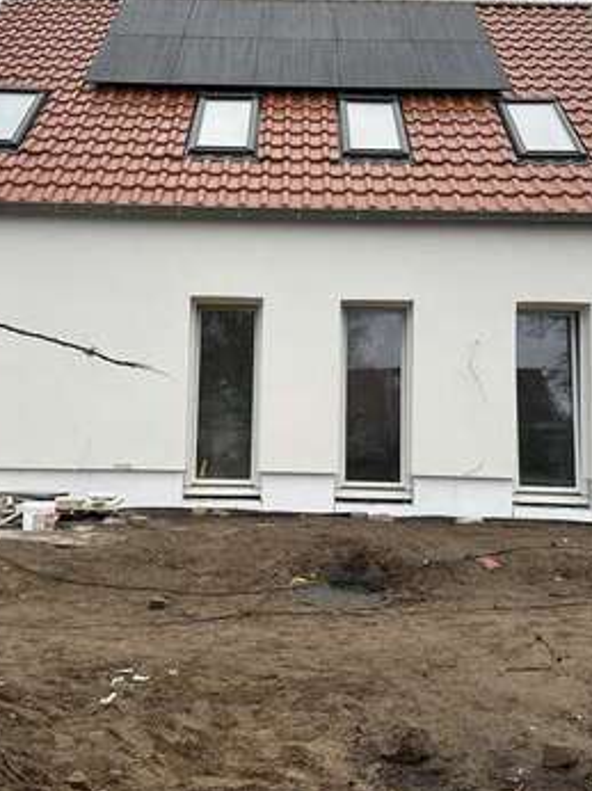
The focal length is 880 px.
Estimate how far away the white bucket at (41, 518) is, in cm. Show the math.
Endpoints: (21, 516), (57, 516)
True span ≈ 34.1 cm
Span in the image = 57 − 21 = 36 px
Depth = focal length × true span ÷ span in the image = 880 × 34.1 ÷ 36 = 833.6 cm
